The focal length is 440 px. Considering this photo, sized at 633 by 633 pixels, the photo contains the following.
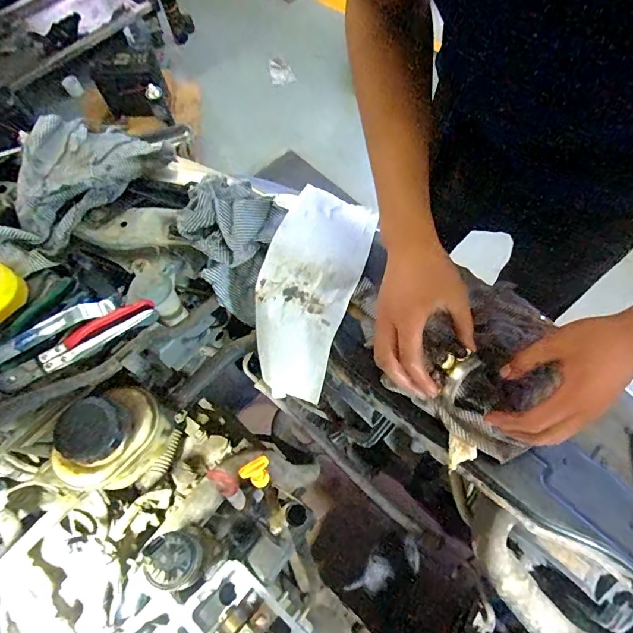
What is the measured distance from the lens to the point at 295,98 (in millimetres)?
2193

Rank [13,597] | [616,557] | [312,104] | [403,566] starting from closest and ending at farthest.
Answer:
[616,557]
[13,597]
[403,566]
[312,104]

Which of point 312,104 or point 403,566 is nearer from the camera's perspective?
point 403,566

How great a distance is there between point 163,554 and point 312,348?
266mm

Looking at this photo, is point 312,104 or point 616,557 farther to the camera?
point 312,104

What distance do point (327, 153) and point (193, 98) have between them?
65.0cm

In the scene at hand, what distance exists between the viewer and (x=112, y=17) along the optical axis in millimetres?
1837

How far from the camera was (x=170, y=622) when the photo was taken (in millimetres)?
498

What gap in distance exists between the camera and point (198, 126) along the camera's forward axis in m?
1.936

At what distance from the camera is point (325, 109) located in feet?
7.293

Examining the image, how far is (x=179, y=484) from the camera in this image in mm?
705

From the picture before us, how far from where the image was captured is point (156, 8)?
1.856 m

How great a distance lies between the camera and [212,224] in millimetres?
547

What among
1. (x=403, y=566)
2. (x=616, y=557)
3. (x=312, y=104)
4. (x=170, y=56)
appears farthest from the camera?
(x=312, y=104)

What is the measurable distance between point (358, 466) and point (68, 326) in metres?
0.563

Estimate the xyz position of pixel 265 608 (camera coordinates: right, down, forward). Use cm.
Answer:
(-5.2, 30.2, 44.3)

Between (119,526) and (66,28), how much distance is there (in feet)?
6.341

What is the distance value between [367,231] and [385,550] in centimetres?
68.0

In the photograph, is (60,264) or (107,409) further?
(60,264)

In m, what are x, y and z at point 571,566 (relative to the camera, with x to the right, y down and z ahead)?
(0.302, 0.297, 0.486)

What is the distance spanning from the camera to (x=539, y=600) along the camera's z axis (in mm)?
453

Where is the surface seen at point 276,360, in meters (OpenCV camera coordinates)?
(-0.049, 0.056, 0.552)

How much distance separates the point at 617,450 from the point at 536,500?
13.5 cm
